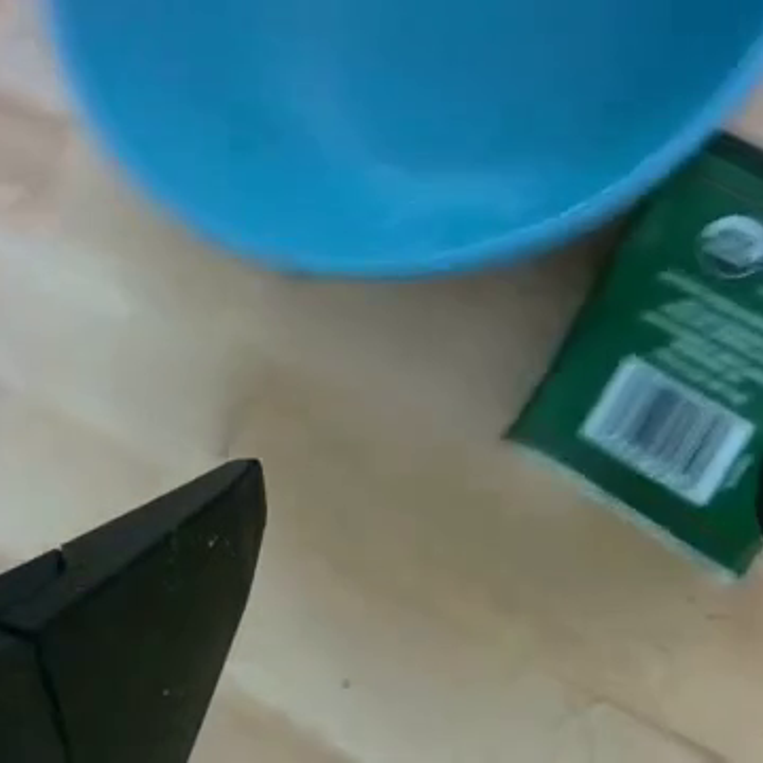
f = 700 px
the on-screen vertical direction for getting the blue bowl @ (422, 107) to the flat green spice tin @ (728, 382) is down
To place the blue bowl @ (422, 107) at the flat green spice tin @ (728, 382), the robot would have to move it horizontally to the right in the image.
